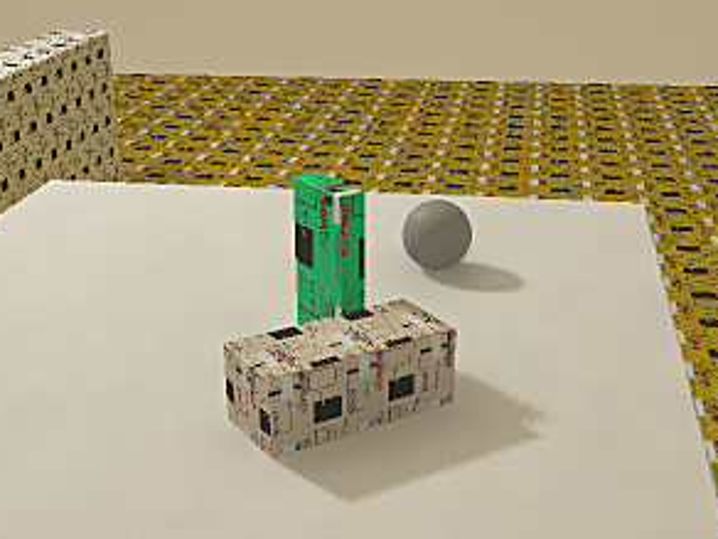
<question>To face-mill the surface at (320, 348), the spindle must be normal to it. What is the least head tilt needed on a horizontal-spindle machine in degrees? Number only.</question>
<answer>90</answer>
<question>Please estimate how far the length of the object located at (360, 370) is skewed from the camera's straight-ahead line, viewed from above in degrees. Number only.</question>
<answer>58</answer>
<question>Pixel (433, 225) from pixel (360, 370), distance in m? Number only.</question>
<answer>0.254</answer>
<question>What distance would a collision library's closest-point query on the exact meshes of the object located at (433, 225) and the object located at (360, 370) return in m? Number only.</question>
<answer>0.161</answer>
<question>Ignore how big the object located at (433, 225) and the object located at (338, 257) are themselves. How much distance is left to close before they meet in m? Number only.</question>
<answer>0.116</answer>
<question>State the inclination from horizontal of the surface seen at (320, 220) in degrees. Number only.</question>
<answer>90</answer>
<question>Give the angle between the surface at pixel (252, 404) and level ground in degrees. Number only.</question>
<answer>90</answer>
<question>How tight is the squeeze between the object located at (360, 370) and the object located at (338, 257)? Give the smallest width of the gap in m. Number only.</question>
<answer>0.035</answer>
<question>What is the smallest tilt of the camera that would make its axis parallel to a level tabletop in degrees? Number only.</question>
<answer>21</answer>
